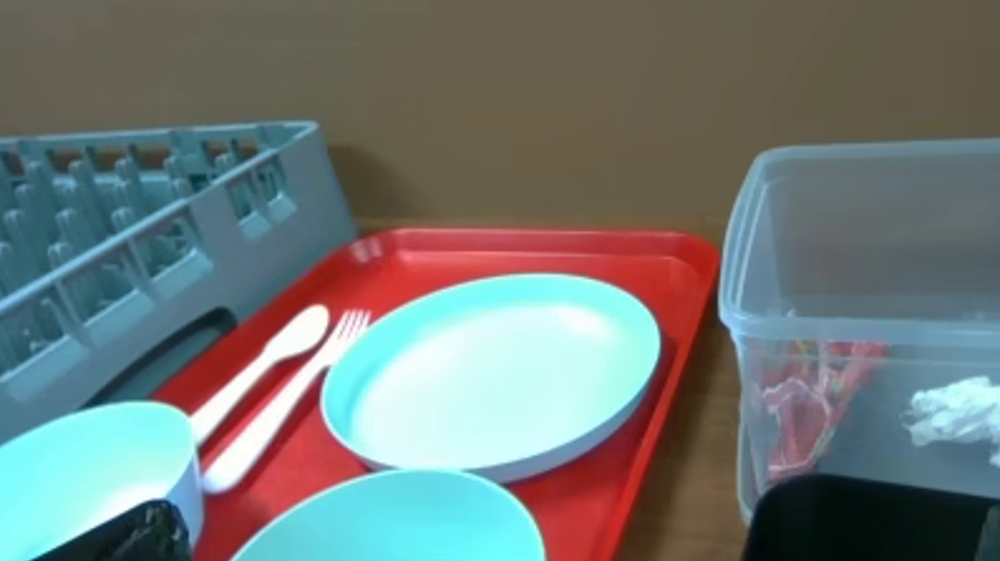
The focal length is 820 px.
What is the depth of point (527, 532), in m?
0.293
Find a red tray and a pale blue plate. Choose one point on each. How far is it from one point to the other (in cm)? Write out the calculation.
Red tray: at (401, 262), depth ≈ 61.7 cm
Pale blue plate: at (492, 381), depth ≈ 45.4 cm
Offset in the image plane ≈ 10.6 cm
Depth offset = 61.7 − 45.4 = 16.3 cm
Straight-line distance = √(offset in the image plane² + depth offset²) = √(10.6² + 16.3²) = 19.4 cm
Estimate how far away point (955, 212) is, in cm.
42.5
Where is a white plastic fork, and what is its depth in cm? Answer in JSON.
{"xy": [240, 456], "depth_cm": 42.0}
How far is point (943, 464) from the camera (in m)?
0.316
